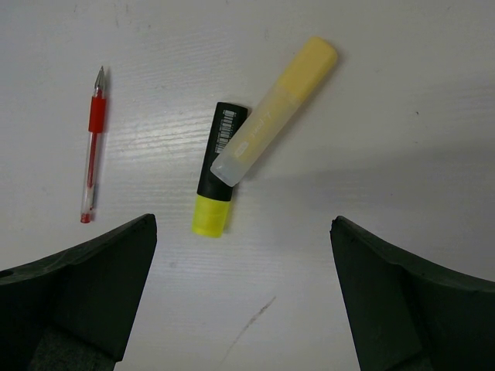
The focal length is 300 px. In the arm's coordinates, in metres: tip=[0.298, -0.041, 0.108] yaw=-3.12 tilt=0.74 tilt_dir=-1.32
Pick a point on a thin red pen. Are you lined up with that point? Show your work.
Thin red pen: at (98, 102)
Going straight down, the gripper lands at: (271, 189)
Offset right in the picture ≈ -0.144 m
Offset up in the picture ≈ 0.068 m
Picture right, in the arm's axes = (cos(yaw), sin(yaw)) = (cos(-3.12), sin(-3.12)) = (-1.000, -0.022)
Picture up, in the arm's axes = (-sin(yaw), cos(yaw)) = (0.022, -1.000)
Move = offset right * picture right + offset up * picture up = -0.144 * (-1.000, -0.022) + 0.068 * (0.022, -1.000) = (0.145, -0.065) m
Goal = tip + move = (0.298, -0.041) + (0.145, -0.065) = (0.443, -0.106) m
Distance to move = sqrt(0.145^2 + (-0.065)^2) = 0.159 m
Lined up (within 0.02 m)? 0.159 >= 0.02, so no
